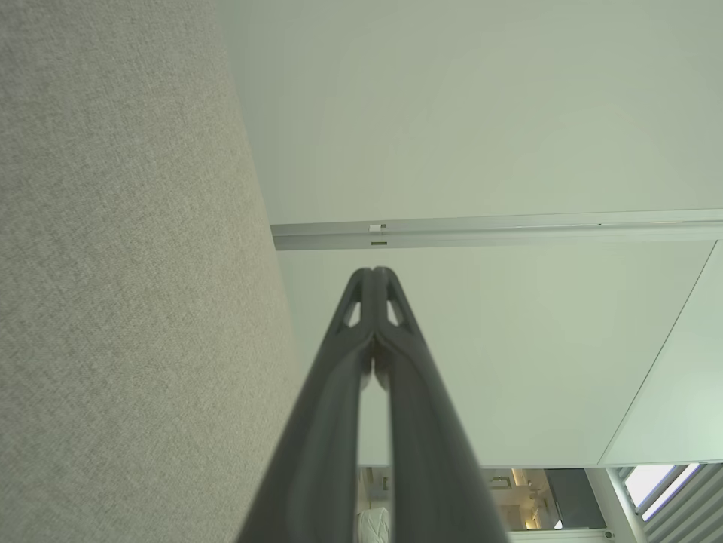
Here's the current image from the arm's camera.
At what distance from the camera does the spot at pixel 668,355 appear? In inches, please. approximately 35.9 inches
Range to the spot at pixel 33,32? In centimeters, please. approximately 14.3 centimeters
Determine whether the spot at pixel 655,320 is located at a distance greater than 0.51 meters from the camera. yep
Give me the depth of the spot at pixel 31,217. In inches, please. approximately 5.7 inches
